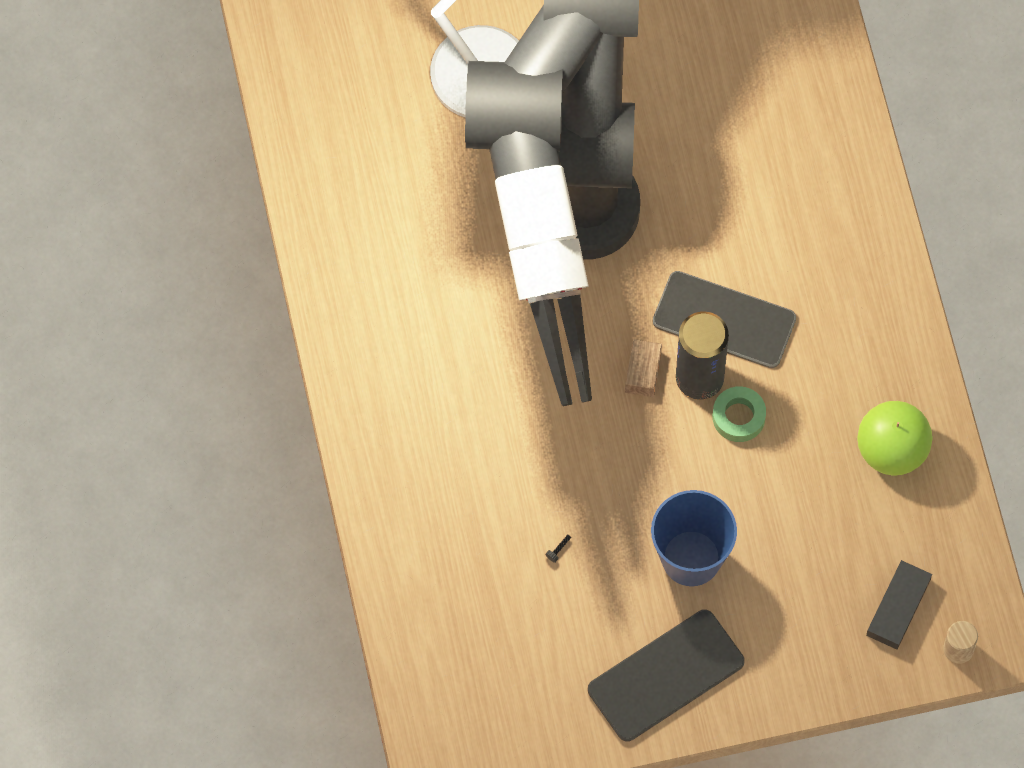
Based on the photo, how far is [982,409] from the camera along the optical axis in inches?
221.69

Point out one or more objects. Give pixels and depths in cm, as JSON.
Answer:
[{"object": "cylinder", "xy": [960, 642], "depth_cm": 447.4}]

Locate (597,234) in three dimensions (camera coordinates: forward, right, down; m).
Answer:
(4.659, 0.094, -0.164)

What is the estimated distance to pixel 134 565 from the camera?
5.56m

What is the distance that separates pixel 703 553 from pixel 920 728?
1.00 metres

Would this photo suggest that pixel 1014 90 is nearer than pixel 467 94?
No

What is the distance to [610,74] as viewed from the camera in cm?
445.5

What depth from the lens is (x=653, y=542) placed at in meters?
4.47

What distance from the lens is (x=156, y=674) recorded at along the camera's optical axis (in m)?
5.51

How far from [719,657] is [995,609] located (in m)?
0.30

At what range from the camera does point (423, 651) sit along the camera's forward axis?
4.53m

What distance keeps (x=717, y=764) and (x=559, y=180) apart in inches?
50.75

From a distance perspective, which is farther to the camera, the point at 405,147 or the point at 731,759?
the point at 731,759

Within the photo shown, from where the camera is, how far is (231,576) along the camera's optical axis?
555.7 centimetres

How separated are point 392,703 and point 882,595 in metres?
0.54

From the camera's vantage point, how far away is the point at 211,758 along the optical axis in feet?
17.94

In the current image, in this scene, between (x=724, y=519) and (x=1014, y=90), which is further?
(x=1014, y=90)

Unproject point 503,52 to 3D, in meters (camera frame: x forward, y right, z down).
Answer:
(4.758, -0.010, -0.372)
